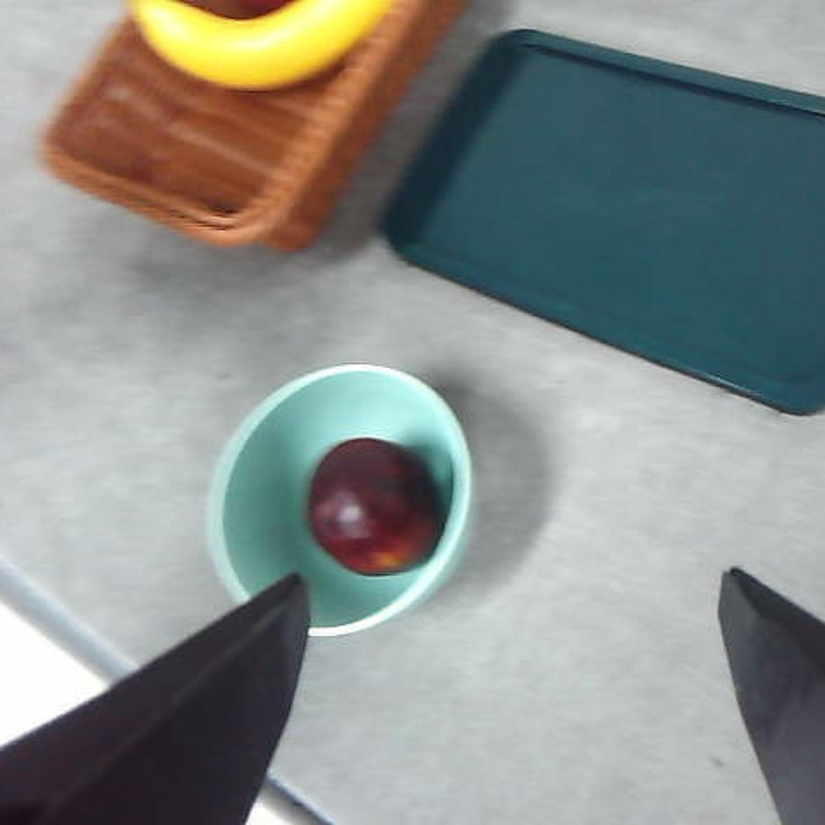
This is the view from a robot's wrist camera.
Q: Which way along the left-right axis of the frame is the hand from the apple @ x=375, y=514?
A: Right.
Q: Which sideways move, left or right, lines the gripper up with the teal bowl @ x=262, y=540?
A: Left.
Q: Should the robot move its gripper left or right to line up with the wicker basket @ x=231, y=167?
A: Left.
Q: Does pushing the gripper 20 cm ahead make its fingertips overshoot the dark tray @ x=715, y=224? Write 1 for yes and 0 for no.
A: 0
